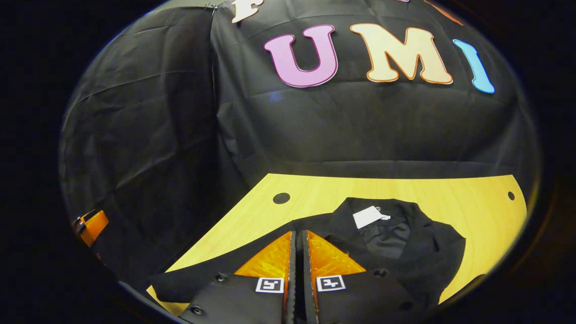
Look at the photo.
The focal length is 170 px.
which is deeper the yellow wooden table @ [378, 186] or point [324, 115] point [324, 115]
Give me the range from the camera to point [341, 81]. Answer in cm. 58.3 cm
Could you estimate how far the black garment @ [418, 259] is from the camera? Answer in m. 0.174 m
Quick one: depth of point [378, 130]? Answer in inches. 24.0 in
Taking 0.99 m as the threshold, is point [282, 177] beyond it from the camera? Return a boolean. false
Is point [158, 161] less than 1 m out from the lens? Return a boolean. true
